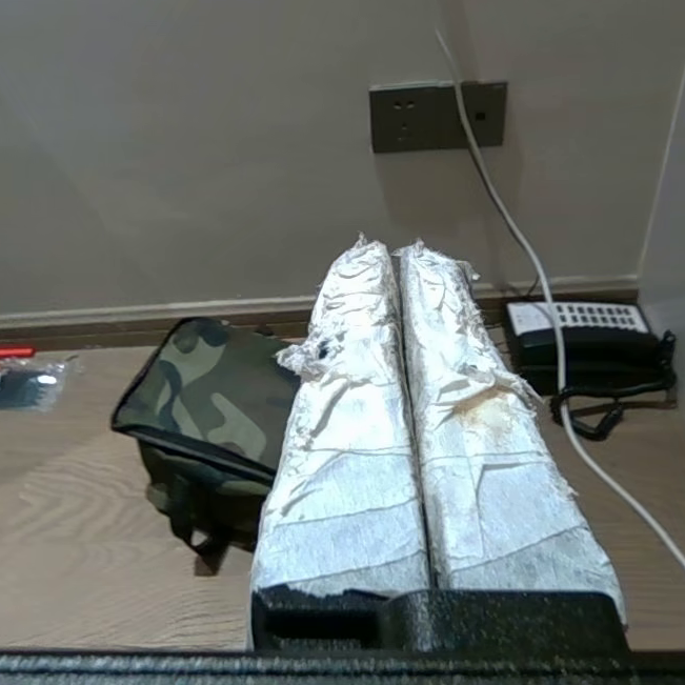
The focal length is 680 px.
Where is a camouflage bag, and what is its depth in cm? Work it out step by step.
Pixel: (204, 407)
Edges: (170, 520), (230, 327)
Size in pixels = sqrt((230 - 170)^2 + (520 - 327)^2) = 202 px
Real size: about 25.0 cm
Depth = focal length * real size / size in pixels = 680 * 25.0 / 202 = 84.2 cm
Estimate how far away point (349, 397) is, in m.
0.09
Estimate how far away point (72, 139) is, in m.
0.91
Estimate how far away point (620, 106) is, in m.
0.88
